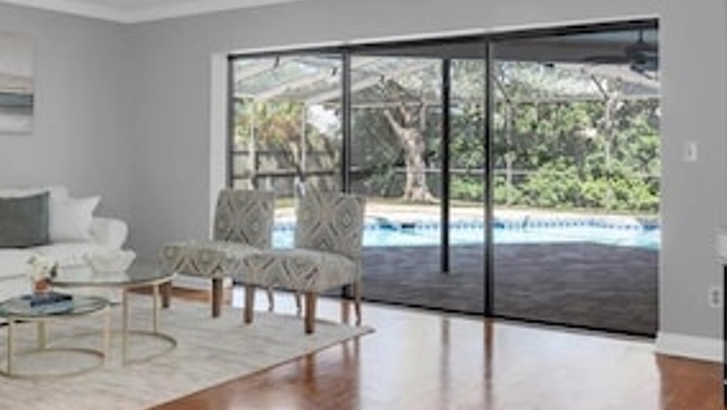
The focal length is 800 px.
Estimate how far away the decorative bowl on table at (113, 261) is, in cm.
496.5
